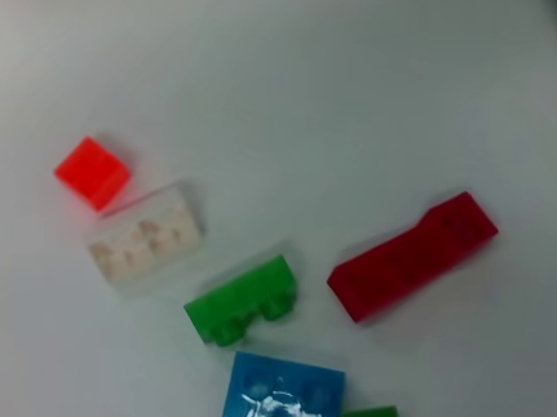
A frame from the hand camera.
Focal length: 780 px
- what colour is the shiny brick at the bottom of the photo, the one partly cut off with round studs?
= it's blue.
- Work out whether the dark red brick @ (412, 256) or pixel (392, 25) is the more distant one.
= pixel (392, 25)
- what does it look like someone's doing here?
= it looks like toy building bricks are laid out to be picked up or sorted.
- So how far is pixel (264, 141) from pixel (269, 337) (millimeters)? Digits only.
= 63
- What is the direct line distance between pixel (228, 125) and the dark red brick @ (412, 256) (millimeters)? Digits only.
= 72
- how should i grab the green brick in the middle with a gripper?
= pinch its long sides gently
